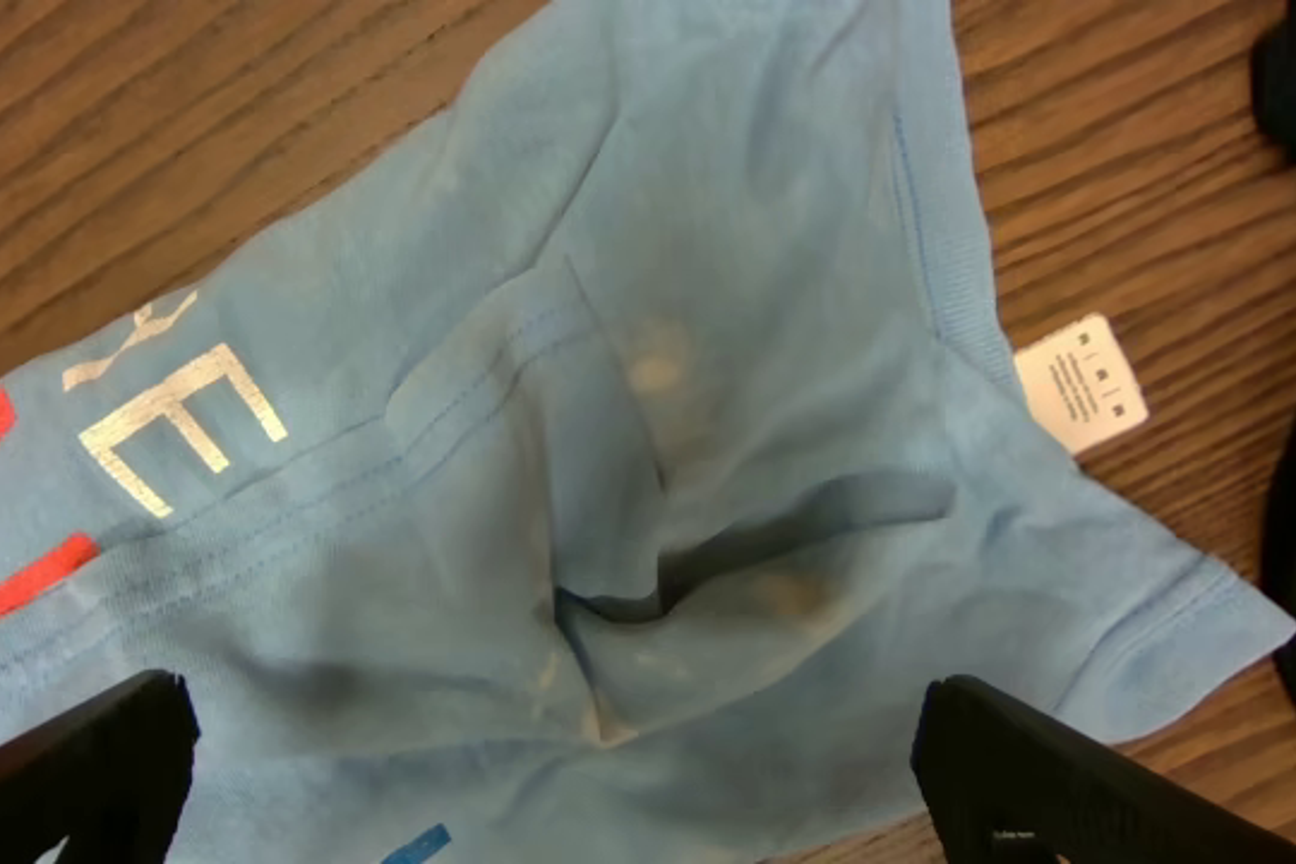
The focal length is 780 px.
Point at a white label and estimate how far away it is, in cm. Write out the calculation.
Position in the image: (1083, 385)
Edge pixels: (1053, 334), (1106, 439)
Span in pixels = sqrt((1106 - 1053)**2 + (439 - 334)**2) = 118 px
Real span ~ 2.6 cm
Depth = focal length * real span / span in pixels = 780 * 2.6 / 118 = 17.2 cm
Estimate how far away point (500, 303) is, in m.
0.150
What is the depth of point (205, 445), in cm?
14.9
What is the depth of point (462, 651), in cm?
15.6
